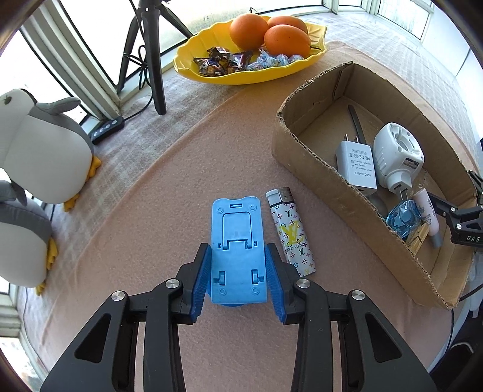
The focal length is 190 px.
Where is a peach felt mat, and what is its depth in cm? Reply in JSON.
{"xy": [169, 187], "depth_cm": 18.9}
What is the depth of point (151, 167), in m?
0.198
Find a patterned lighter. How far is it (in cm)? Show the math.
Position in the image: (290, 232)
Edges: (278, 236), (303, 228)
Size in the image = sqrt((303 - 278)^2 + (236 - 228)^2) = 26 px
True size ≈ 2.2 cm
Depth = focal length * true size / size in the image = 190 * 2.2 / 26 = 16.1 cm
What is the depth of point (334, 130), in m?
0.182
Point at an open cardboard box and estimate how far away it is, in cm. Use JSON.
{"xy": [305, 157], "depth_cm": 12.1}
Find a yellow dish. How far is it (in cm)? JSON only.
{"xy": [272, 72], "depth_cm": 17.0}
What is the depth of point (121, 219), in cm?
18.4
